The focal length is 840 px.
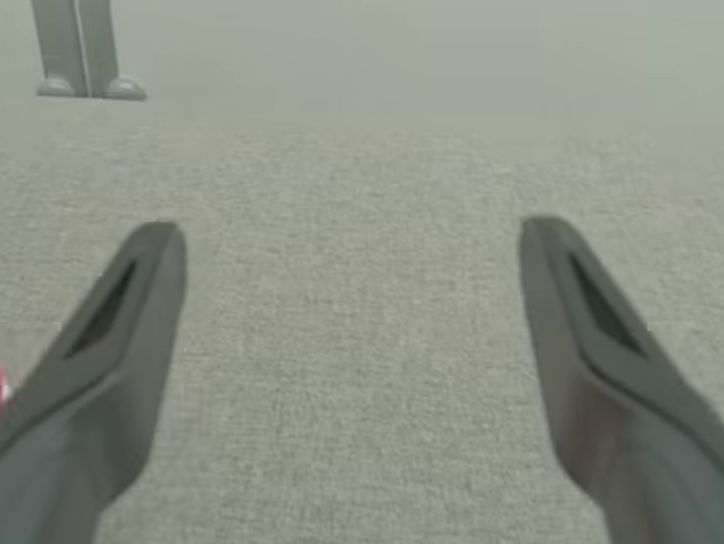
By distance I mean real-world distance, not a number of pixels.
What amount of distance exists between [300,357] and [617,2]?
610 mm

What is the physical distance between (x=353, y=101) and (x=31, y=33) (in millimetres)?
320

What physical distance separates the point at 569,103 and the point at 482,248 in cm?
52.8

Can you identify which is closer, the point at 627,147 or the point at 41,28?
the point at 627,147

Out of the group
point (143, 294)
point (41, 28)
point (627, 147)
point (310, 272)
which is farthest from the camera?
point (41, 28)

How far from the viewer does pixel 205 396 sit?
27.5cm

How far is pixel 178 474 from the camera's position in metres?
0.25

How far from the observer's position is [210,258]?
0.33m

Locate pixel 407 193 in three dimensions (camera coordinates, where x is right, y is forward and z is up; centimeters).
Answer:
(2.1, 38.8, 3.6)

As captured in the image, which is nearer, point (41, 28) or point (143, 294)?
point (143, 294)

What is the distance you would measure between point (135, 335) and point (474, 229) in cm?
28.5

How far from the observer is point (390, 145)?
1.419 feet

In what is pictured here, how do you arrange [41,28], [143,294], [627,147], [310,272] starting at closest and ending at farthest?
[143,294], [310,272], [627,147], [41,28]

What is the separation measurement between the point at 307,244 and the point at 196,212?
5.3 cm

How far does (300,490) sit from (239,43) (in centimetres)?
61.5

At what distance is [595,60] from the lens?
2.646 feet

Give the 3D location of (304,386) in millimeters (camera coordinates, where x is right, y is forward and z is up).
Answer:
(-19, 283, -37)

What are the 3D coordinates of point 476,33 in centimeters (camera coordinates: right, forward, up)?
(10.8, 78.7, 22.5)

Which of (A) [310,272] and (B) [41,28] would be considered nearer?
(A) [310,272]

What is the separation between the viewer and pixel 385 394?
0.28 metres

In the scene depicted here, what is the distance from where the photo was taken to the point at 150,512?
9.48 inches

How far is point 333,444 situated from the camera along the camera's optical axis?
0.27 metres

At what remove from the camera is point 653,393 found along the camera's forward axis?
8.3 cm
